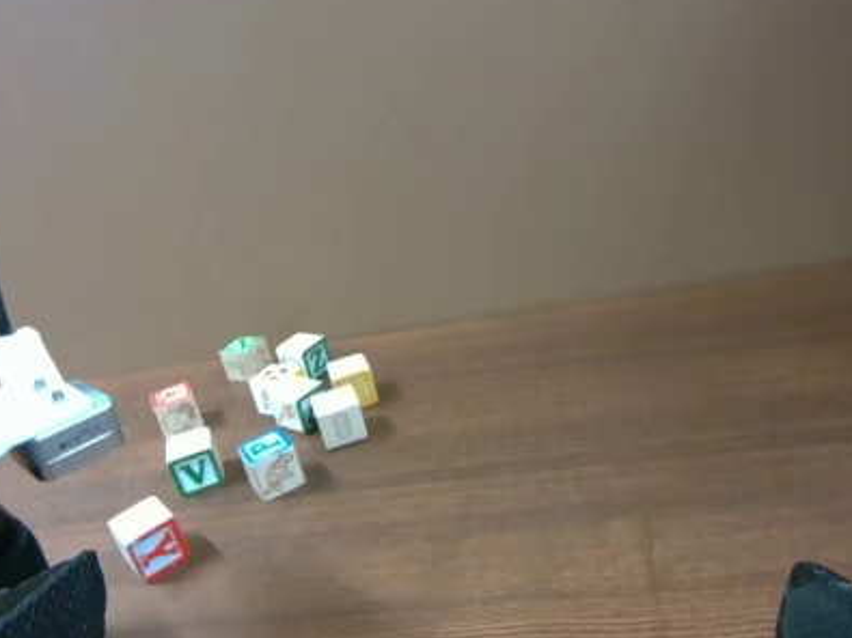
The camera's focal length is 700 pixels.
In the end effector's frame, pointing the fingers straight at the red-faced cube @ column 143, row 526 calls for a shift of 16.6 centimeters left and 18.2 centimeters down.
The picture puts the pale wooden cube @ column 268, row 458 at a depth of 43.0 centimeters.
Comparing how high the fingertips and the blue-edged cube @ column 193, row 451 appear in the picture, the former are lower.
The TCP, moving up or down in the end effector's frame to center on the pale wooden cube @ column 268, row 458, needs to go 17.4 centimeters down.
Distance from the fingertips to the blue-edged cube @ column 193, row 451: 39.4 centimeters.
